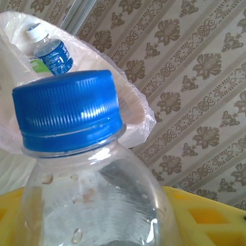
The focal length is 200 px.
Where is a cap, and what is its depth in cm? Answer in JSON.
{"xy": [66, 110], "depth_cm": 6.5}
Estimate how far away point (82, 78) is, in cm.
6.7
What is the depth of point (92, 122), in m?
0.07
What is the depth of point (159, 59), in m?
0.56
